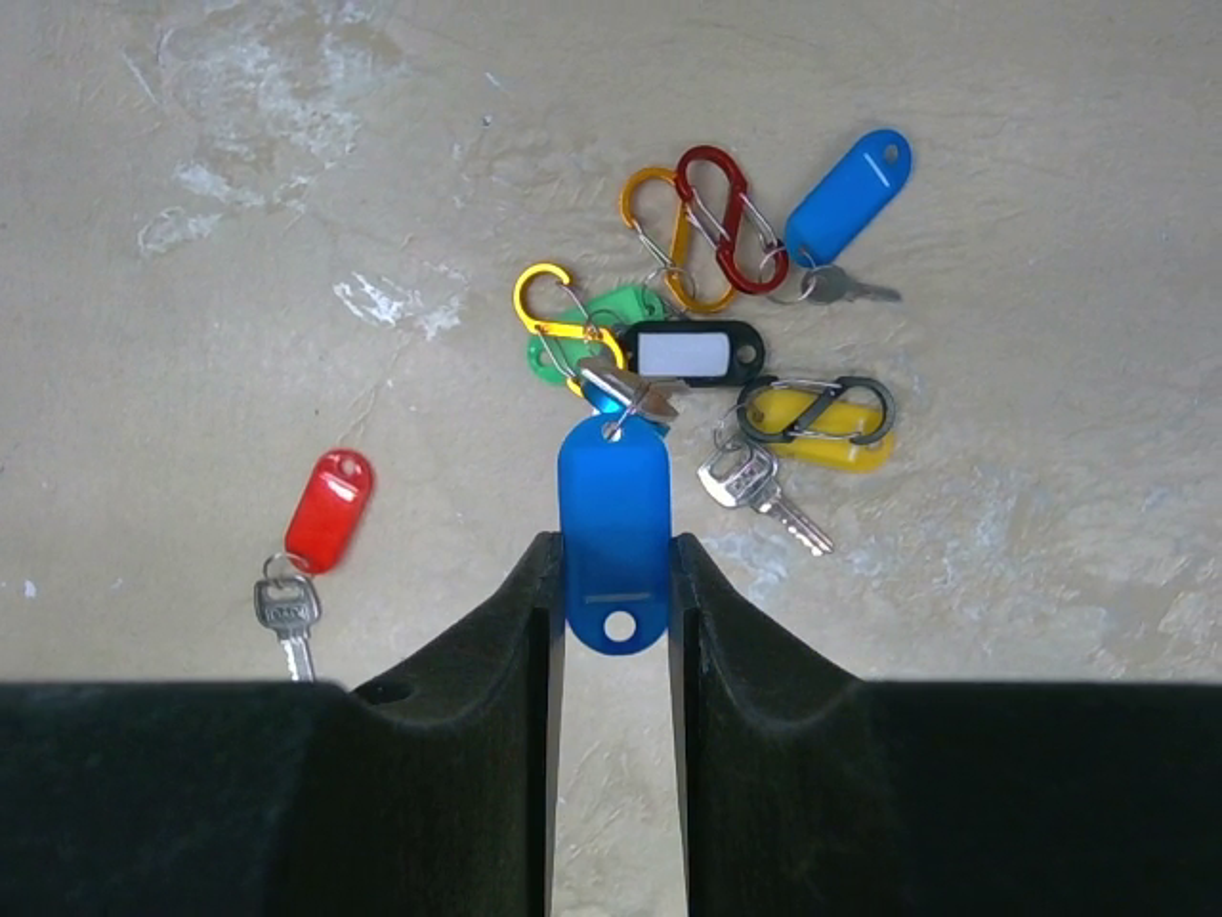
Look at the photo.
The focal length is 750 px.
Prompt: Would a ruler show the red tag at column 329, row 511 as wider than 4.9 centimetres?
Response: no

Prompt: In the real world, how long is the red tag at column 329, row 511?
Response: 4.9 centimetres

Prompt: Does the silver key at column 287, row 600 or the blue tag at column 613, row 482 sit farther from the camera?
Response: the silver key

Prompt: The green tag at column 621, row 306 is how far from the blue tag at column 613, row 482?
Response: 11.7 centimetres

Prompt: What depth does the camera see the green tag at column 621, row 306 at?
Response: 24.8 centimetres

